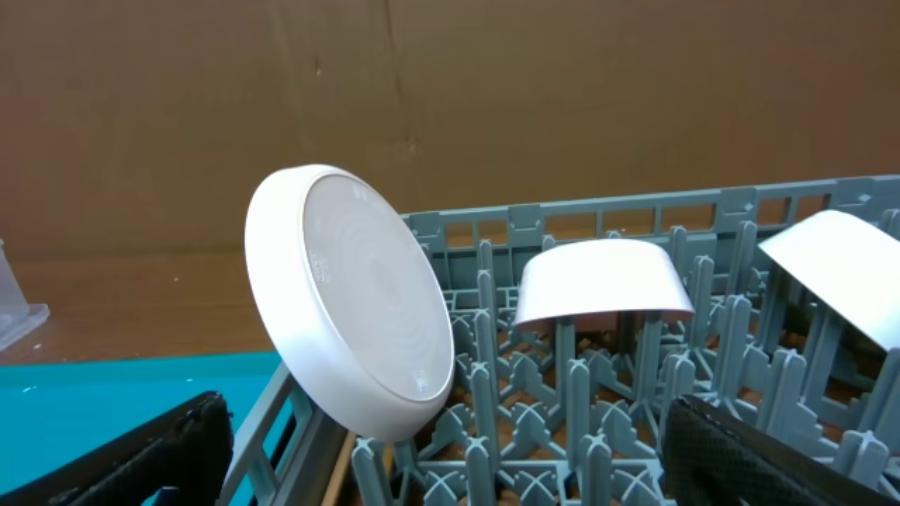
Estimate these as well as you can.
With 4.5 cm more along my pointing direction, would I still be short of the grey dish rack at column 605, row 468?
Yes

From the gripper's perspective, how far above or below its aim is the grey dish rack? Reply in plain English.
Moving 9.5 cm down aligns it.

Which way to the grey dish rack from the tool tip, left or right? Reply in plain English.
I'd say right.

